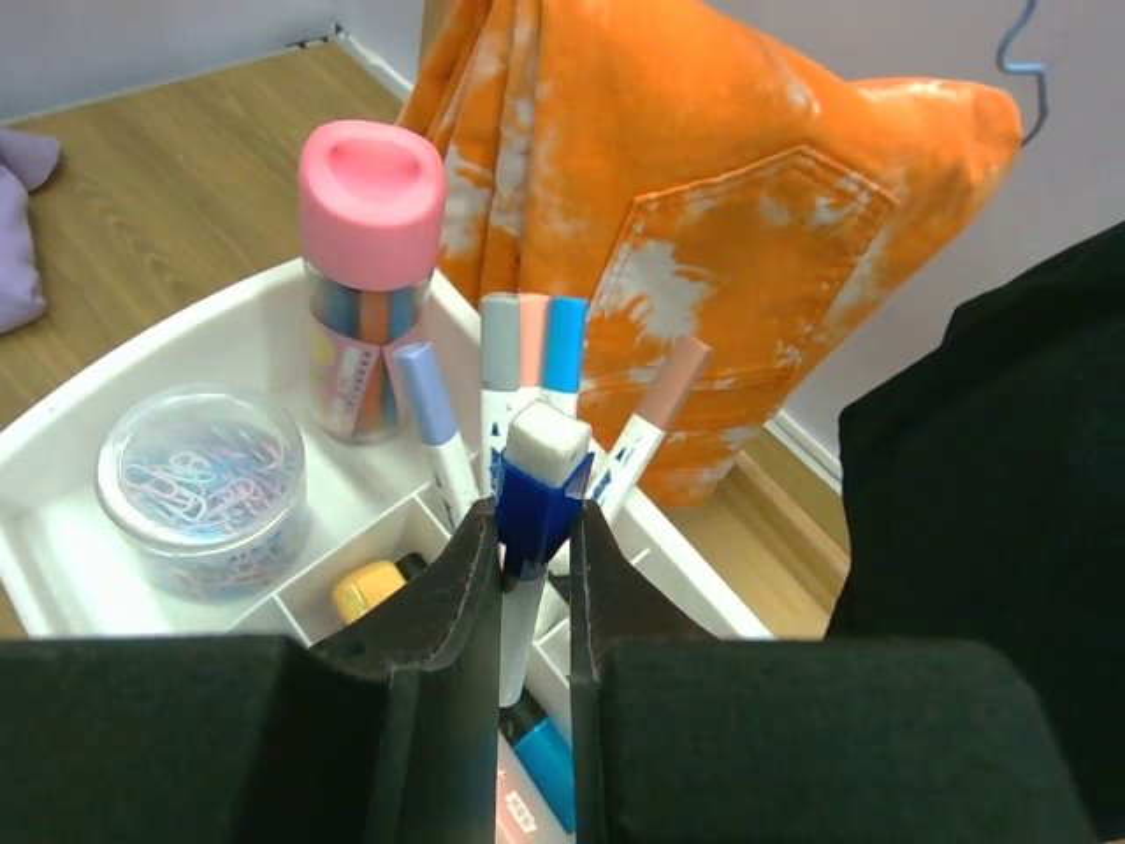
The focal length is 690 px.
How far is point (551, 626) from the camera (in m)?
0.225
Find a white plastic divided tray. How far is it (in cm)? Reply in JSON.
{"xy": [72, 579], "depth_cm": 22.9}
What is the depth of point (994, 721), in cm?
3.1
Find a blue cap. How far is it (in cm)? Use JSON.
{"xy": [568, 312], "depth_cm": 22.3}
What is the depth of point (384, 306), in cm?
21.9
